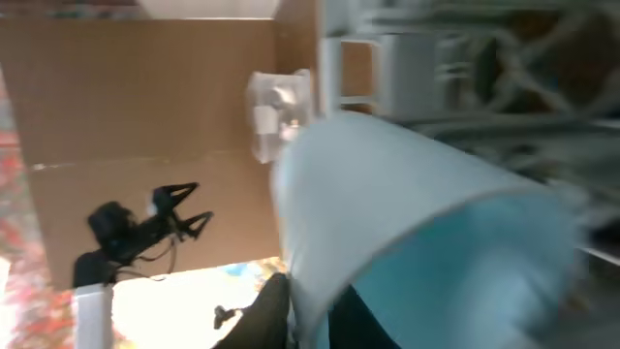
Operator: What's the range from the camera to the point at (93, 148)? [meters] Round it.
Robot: 0.90 meters
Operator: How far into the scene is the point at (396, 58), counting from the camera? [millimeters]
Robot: 216 millimeters
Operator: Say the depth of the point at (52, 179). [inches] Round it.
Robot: 35 inches
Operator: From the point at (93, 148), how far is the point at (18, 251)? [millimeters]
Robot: 1936 millimeters
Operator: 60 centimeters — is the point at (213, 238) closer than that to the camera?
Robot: no
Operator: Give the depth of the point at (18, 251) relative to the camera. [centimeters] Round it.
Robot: 214 centimeters
